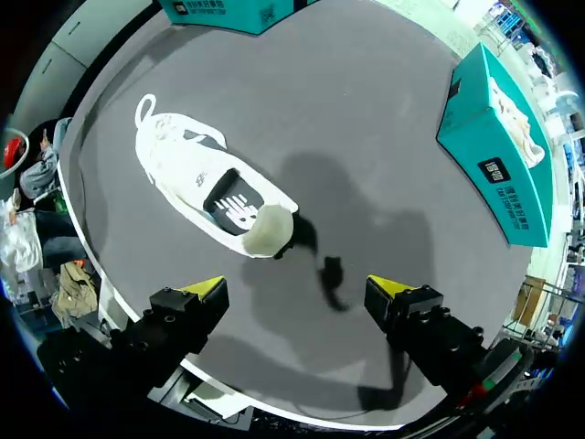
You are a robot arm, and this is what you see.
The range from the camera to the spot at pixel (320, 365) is 25.0 cm.
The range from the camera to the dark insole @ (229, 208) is 21.5 cm.
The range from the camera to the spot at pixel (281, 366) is 25.0 cm.
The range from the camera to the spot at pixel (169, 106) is 26.6 cm.
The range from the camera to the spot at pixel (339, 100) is 26.5 cm.
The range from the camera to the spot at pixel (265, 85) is 26.6 cm.
